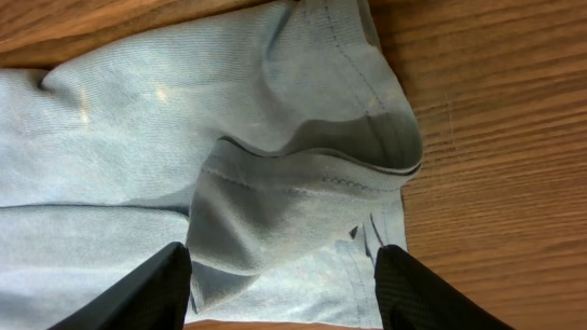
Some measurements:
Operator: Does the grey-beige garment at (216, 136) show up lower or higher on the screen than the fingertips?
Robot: higher
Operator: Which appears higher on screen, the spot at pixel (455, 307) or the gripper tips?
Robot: the gripper tips
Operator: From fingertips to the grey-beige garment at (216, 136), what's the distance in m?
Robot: 0.072 metres
